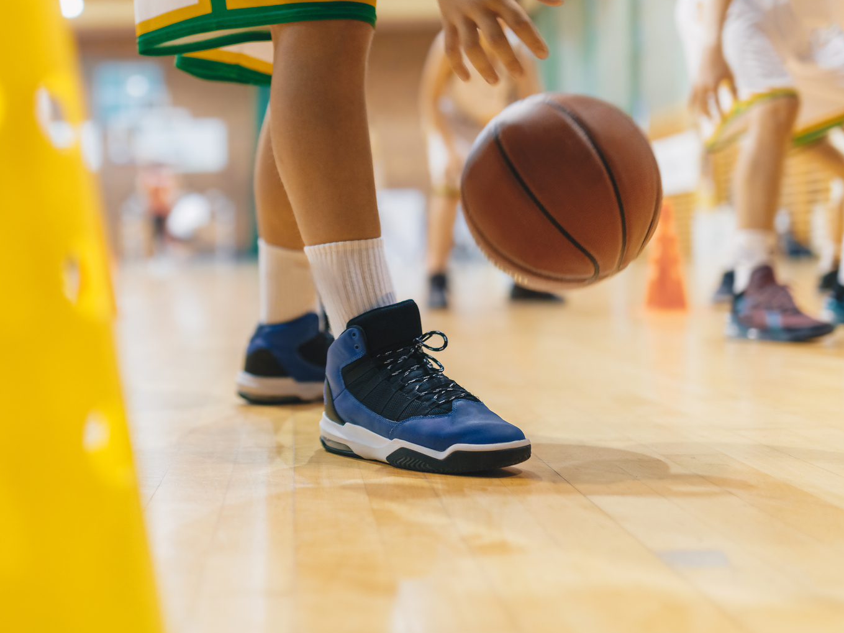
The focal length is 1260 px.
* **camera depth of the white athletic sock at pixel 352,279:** 1.44 m
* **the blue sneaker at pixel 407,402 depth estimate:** 1.40 m
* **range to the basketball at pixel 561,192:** 1.62 m
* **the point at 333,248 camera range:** 1.44 m
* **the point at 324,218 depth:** 1.44 m
